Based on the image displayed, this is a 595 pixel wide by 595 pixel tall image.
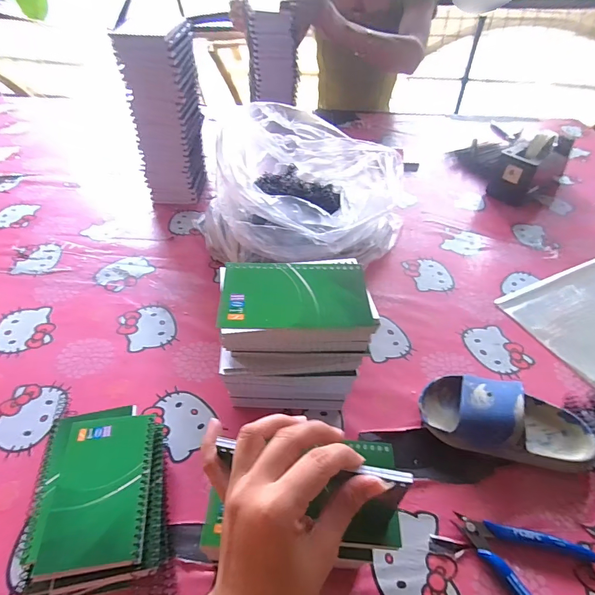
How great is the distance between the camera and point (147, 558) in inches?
12.71

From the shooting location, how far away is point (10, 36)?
1648 millimetres

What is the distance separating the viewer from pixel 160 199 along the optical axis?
2.447 feet

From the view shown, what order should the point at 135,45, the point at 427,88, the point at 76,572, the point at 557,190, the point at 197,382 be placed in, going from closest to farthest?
the point at 76,572, the point at 197,382, the point at 135,45, the point at 557,190, the point at 427,88

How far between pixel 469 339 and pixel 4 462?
0.57 meters

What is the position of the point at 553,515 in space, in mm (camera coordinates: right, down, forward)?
(249, 212, 375)

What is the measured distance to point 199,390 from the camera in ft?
1.53

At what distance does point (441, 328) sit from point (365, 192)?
22.3cm

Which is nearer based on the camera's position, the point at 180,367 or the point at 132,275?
the point at 180,367

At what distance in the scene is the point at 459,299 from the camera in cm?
59.0

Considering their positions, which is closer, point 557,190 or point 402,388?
point 402,388

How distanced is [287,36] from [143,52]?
1.215ft

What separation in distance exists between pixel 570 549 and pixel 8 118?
1.44 metres

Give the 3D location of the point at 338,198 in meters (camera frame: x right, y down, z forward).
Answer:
(0.061, -0.148, 0.573)

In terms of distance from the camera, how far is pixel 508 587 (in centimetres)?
32.6

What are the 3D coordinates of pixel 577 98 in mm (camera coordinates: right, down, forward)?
(1290, -915, 1772)

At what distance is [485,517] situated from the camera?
368 mm

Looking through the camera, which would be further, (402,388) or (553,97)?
(553,97)

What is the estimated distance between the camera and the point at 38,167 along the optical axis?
0.85 meters

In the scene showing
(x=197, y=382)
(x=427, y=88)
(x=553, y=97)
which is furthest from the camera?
(x=553, y=97)

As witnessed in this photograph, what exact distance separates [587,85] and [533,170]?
1474 millimetres

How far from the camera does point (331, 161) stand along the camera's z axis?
2.062ft

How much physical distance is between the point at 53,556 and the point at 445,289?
0.57 m
